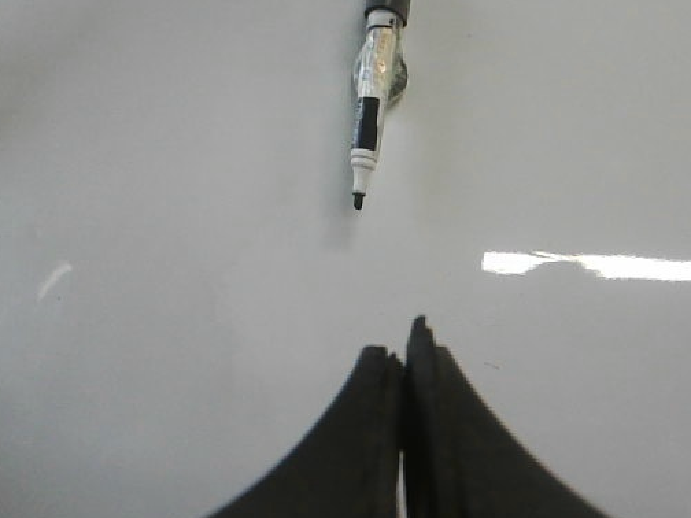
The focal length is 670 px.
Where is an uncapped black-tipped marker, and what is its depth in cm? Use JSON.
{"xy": [374, 81], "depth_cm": 35.5}
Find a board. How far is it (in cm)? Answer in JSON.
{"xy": [682, 107], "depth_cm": 35.9}
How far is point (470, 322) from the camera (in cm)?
35.5
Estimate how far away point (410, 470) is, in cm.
10.6
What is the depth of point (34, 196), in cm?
37.2
